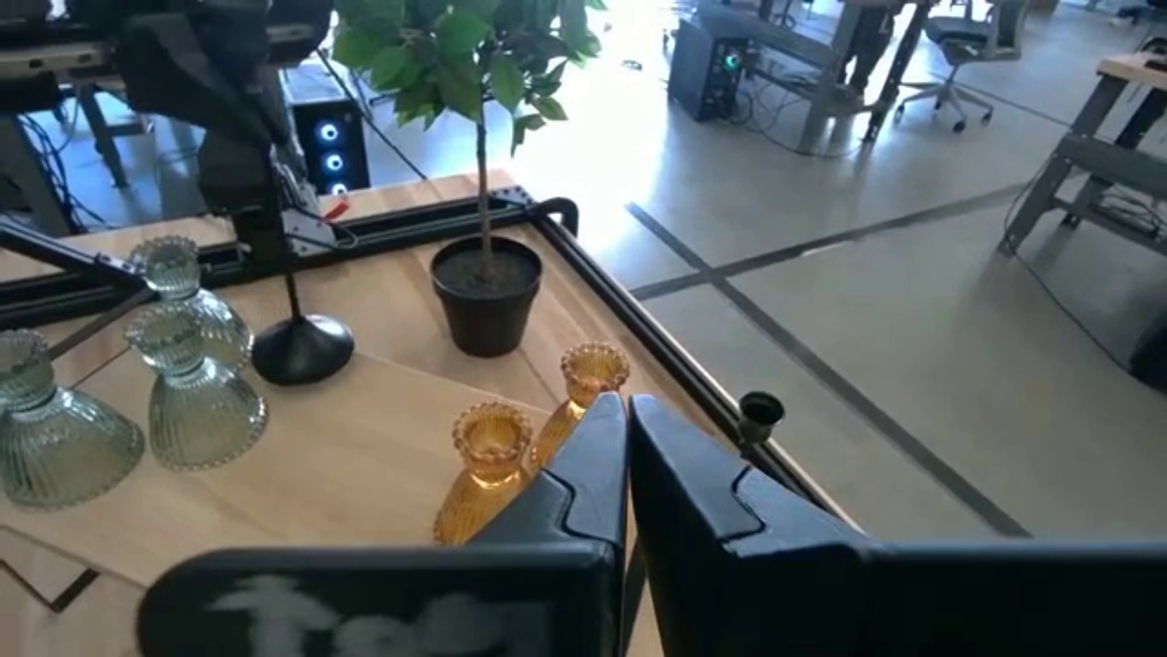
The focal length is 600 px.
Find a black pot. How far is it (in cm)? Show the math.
Position in the image: (487, 309)
Endpoints: (438, 297), (533, 297)
Apparent span = 533 - 438 = 95 px
True span ≈ 9.9 cm
Distance = focal length * true span / apparent span = 600 * 9.9 / 95 = 62.5 cm
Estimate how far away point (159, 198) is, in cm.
227.1
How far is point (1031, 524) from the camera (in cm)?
161.0
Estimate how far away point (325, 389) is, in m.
0.425
